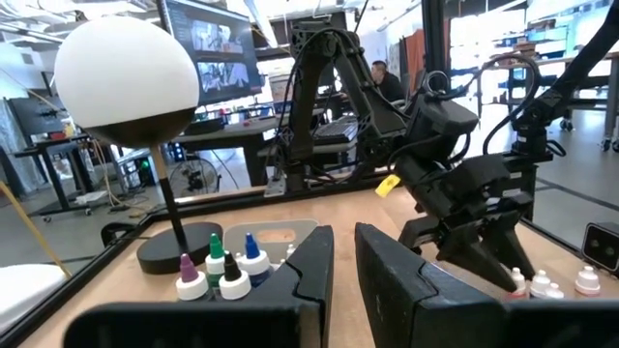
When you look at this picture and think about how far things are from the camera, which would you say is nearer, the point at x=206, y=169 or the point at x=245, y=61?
The point at x=245, y=61.
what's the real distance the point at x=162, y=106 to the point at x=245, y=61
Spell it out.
Four feet.
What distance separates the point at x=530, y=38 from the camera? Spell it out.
Fourteen feet.
